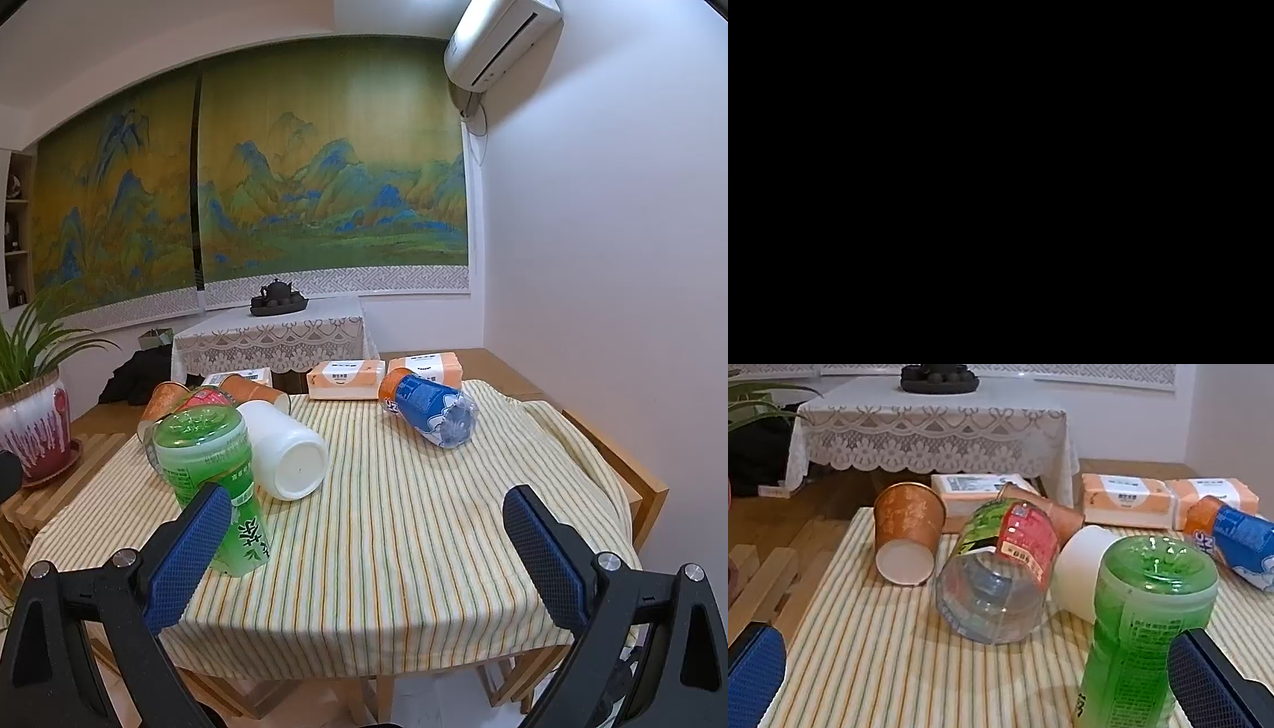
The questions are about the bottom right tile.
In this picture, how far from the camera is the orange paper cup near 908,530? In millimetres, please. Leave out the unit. 404
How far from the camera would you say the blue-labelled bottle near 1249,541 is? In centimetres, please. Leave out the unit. 41.1
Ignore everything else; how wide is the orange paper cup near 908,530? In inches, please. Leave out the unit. 2.4
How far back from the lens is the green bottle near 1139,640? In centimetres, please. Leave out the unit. 21.6
